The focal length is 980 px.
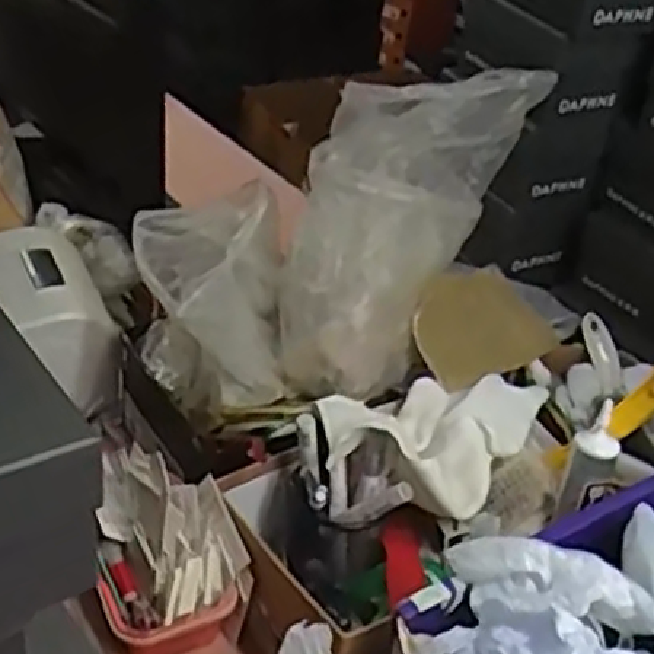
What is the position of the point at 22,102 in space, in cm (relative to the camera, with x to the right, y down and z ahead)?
(-37.9, -27.9, 123.0)

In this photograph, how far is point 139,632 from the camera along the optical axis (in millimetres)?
724

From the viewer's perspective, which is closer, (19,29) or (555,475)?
(555,475)

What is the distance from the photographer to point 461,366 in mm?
1000

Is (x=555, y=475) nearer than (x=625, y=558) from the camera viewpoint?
No

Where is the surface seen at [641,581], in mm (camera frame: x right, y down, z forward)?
(220, 179, 682)

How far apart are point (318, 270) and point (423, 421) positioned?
164 millimetres

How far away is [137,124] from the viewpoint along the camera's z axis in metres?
1.218

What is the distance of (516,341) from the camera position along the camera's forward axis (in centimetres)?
101.7

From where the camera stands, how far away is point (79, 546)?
42.9cm

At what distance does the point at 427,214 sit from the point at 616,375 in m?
0.248

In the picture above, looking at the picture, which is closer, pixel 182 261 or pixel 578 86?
pixel 182 261

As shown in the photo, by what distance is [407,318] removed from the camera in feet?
3.028

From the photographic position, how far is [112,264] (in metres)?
1.141

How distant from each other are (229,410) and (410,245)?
0.221 m

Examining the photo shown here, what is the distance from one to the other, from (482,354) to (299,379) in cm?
21.1

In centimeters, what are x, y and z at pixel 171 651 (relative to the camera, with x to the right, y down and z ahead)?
(-12.3, 25.6, 76.6)

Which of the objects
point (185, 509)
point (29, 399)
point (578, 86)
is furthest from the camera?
point (578, 86)

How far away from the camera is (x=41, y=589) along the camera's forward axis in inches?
17.49

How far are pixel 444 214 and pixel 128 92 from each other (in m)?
0.468

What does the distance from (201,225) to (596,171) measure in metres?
0.444

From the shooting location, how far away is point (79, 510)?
0.420 metres

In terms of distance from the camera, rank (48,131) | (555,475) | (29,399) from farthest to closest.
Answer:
(48,131), (555,475), (29,399)
